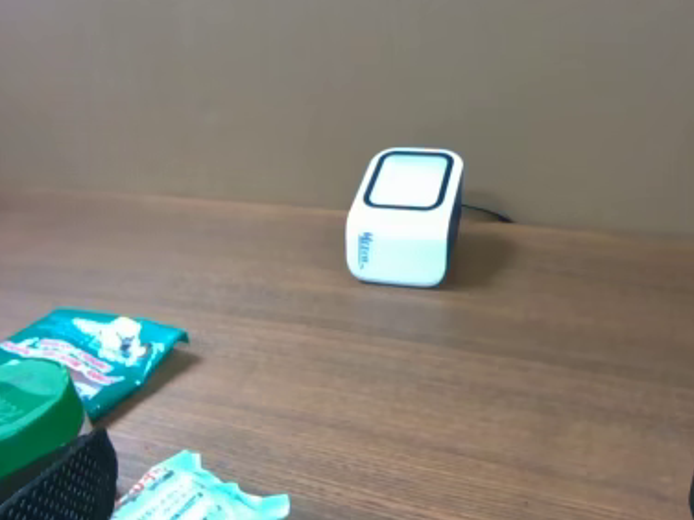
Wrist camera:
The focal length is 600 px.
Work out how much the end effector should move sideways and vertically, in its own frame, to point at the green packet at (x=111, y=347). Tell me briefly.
It's 21.1 cm left and 17.2 cm down.
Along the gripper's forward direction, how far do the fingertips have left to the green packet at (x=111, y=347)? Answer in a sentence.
The fingertips would draw even with the green packet at (x=111, y=347) after a forward move of 28.3 cm.
